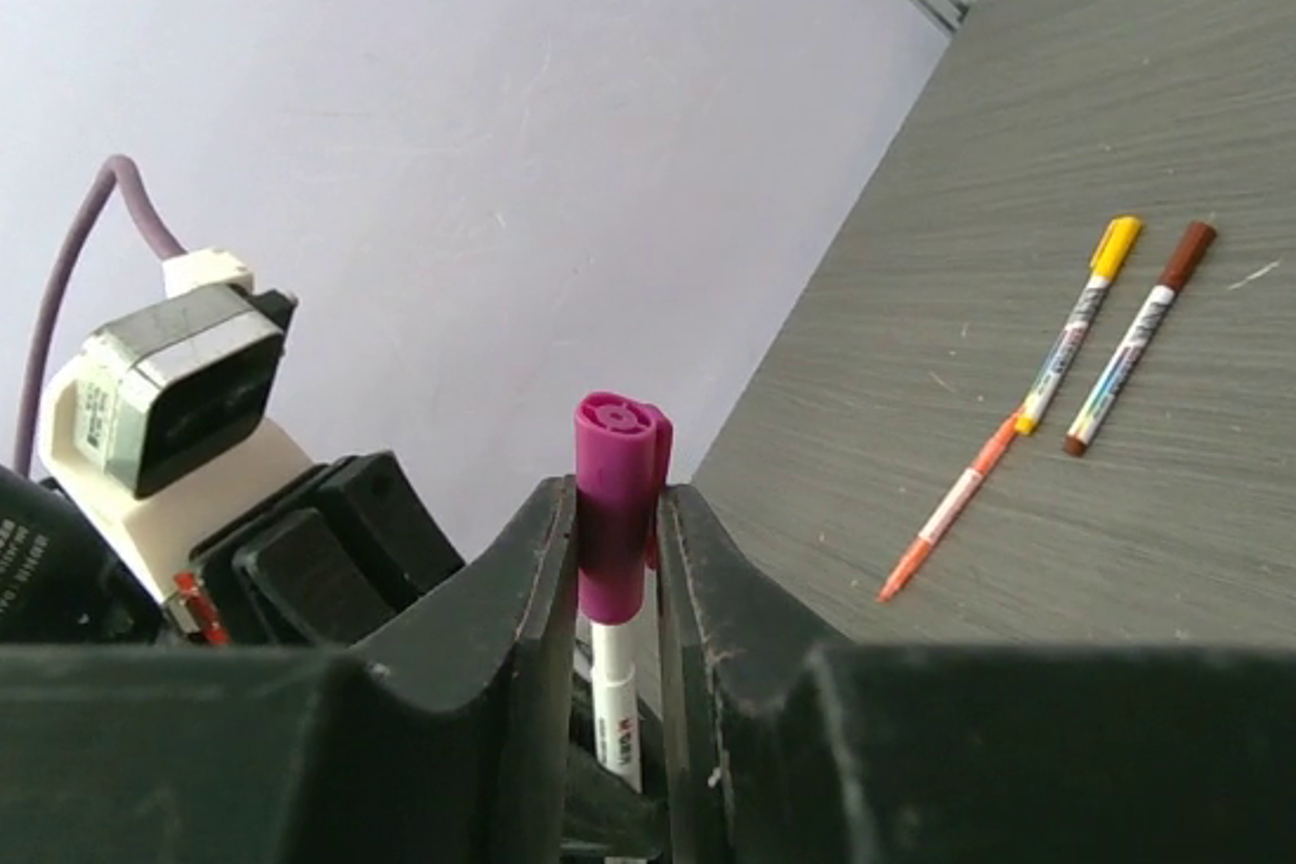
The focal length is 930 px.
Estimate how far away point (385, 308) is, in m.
0.785
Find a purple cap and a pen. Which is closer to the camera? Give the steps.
Purple cap: pixel (622, 433), depth: about 13.1 cm
Pen: pixel (1198, 239), depth: about 47.4 cm
Depths: 13.1 < 47.4
Closer to the camera: purple cap
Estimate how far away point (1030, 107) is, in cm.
69.2
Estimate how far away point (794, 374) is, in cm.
77.5
